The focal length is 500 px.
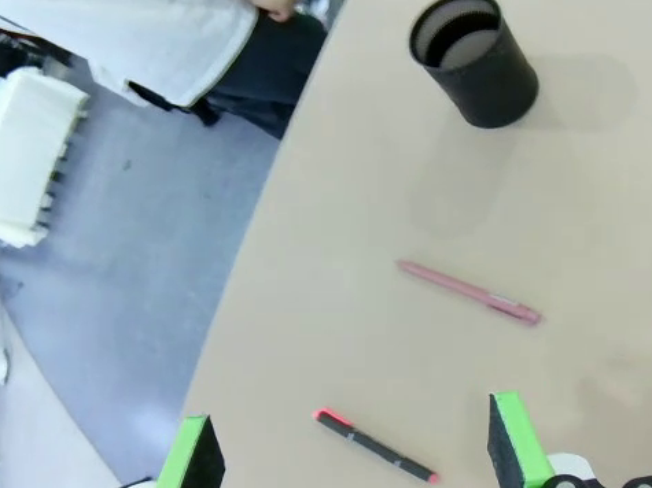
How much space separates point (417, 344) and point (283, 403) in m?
0.163

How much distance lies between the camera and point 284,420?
48.5 centimetres

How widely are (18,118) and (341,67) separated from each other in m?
3.582

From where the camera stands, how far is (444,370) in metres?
0.399

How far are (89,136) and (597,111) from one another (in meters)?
3.816

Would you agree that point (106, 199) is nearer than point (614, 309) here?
No

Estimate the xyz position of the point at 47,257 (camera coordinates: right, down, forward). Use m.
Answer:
(-2.160, 0.069, 3.454)

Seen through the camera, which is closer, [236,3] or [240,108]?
[236,3]

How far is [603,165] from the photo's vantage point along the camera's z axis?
36.0cm

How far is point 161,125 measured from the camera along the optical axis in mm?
2769

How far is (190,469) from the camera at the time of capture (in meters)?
0.114

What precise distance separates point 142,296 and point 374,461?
222.9cm

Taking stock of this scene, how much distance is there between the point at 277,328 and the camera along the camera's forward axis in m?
0.524

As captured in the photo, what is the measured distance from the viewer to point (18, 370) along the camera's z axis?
3.430 m

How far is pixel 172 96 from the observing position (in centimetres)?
103.5

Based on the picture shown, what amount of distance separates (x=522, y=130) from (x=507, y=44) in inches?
3.50

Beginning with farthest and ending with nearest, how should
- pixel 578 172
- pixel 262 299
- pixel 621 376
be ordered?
pixel 262 299 → pixel 578 172 → pixel 621 376

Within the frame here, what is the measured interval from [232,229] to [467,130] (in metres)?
1.732

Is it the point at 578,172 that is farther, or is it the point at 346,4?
the point at 346,4

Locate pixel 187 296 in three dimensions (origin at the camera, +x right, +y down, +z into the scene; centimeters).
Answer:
(-62.5, 23.2, 217.7)

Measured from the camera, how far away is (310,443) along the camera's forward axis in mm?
459

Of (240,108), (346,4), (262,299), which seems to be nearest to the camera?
(262,299)

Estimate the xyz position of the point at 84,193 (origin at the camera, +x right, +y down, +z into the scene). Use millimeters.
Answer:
(-1713, -375, 3251)
